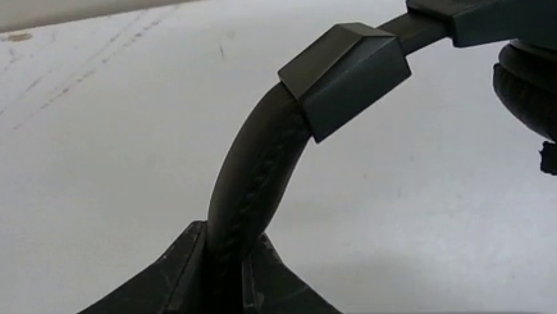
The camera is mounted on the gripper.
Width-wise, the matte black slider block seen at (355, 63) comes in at 2.2 cm.
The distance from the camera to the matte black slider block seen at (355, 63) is 9.7 cm.
